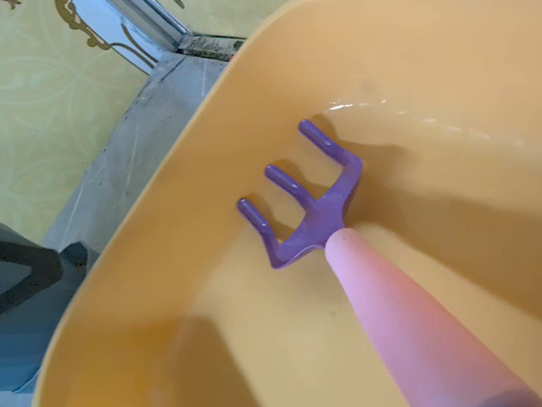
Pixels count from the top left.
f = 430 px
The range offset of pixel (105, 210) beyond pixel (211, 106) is 27cm.
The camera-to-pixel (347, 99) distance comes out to 27cm.
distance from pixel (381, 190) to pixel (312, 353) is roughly 8cm
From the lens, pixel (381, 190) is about 23cm away.
